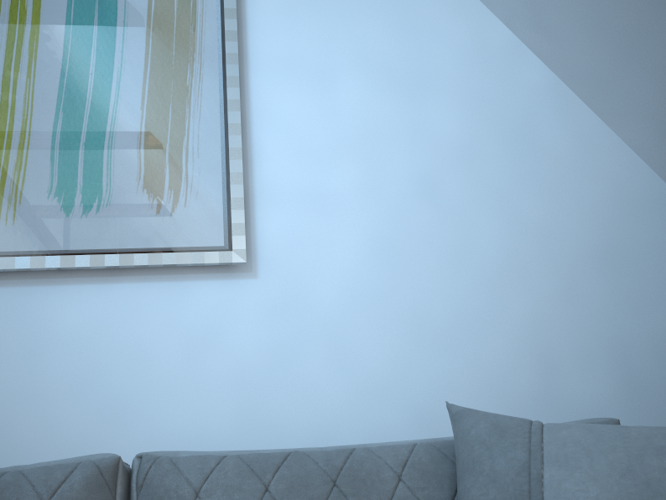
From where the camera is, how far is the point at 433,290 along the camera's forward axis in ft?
6.83

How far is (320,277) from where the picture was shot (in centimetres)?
204

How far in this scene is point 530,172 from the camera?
222cm

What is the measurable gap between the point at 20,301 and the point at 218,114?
72cm

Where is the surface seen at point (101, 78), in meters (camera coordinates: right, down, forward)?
(-0.63, -0.47, 2.04)

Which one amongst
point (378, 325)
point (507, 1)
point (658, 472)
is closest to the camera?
point (658, 472)

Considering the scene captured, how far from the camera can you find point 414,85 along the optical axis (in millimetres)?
2232

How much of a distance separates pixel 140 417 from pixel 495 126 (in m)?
1.31

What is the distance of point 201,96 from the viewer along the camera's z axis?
2.08 m

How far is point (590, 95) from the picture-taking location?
227 centimetres

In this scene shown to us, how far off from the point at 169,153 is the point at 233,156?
171mm

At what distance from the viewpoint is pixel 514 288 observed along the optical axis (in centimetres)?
212

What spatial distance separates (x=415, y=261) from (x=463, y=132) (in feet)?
1.42

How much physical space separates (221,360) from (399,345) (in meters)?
0.48

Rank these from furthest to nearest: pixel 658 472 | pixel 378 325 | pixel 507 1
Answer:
pixel 507 1
pixel 378 325
pixel 658 472

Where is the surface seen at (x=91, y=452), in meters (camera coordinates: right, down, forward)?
(-0.59, 0.50, 1.83)

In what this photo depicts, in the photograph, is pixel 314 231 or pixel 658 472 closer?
pixel 658 472

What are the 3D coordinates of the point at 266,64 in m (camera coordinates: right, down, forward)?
(-0.19, -0.54, 2.17)

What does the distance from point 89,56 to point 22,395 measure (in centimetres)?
92

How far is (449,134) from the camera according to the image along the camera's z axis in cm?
221

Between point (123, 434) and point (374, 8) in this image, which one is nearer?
point (123, 434)

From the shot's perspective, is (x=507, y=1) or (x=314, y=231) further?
(x=507, y=1)

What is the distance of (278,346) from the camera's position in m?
1.97
